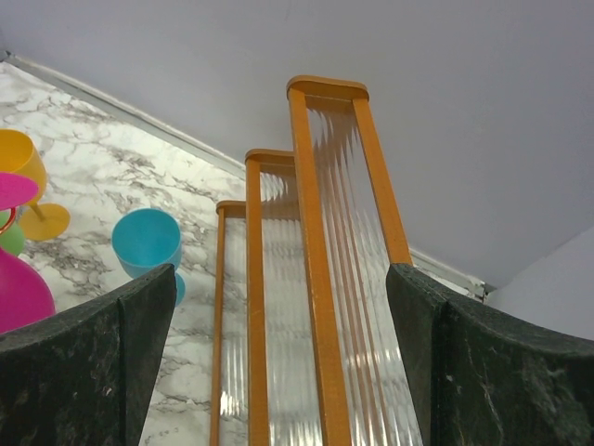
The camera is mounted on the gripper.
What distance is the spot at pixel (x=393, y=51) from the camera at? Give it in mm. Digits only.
485
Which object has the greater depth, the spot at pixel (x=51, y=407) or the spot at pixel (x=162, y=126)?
spot at pixel (x=162, y=126)
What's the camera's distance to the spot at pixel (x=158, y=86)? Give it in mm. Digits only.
718
